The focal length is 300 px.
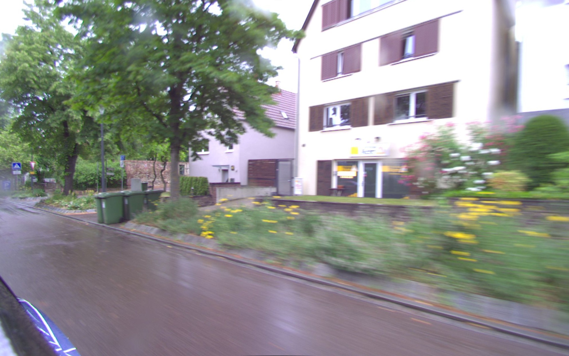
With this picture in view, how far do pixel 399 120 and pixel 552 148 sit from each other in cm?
660

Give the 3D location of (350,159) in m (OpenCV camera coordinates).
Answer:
(3.51, -0.85, 14.86)

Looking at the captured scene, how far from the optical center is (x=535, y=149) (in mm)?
7411

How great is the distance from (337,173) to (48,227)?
12356 millimetres

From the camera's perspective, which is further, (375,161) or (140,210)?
(375,161)

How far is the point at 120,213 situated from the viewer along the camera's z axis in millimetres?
10531

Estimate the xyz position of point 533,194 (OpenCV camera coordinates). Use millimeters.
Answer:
(5498, 362, 6405)

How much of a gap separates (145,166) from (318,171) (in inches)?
955

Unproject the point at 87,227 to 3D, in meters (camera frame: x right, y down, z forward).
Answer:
(-6.49, 1.67, 9.97)

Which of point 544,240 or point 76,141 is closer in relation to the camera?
point 544,240

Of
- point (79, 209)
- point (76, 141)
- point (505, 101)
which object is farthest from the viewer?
point (76, 141)

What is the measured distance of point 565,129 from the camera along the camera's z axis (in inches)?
286

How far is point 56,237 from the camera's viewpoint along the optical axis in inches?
318

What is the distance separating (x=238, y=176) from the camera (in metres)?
20.7

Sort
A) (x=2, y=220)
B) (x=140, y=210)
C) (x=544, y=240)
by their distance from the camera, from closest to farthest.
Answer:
(x=544, y=240) → (x=140, y=210) → (x=2, y=220)

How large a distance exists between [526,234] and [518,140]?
5.45m

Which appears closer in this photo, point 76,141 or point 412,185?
point 412,185

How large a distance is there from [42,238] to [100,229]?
1.62m

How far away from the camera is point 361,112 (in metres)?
14.2

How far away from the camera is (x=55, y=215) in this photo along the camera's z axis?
46.6 ft

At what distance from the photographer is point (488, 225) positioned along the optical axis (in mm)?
3331

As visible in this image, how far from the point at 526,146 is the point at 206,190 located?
1590 cm

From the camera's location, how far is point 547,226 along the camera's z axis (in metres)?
3.80
